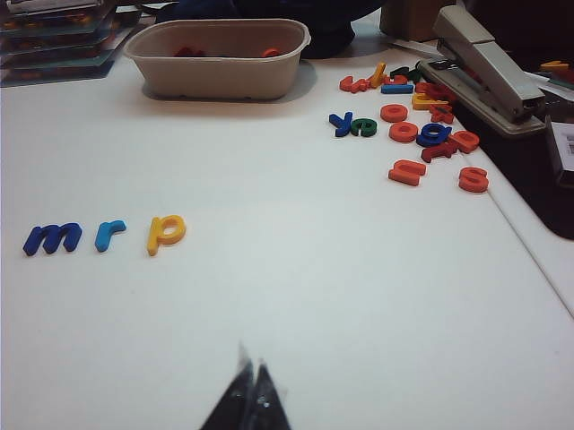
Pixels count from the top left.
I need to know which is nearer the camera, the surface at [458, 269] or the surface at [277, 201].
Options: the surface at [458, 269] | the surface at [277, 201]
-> the surface at [458, 269]
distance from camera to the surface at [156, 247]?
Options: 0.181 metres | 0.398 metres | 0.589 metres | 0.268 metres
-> 0.268 metres
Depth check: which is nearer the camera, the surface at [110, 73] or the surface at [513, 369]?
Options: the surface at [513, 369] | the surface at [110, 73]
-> the surface at [513, 369]
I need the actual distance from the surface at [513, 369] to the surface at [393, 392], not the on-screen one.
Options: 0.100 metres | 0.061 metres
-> 0.061 metres
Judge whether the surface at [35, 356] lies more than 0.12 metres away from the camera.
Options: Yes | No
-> Yes
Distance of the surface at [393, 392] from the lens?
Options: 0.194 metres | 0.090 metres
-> 0.194 metres
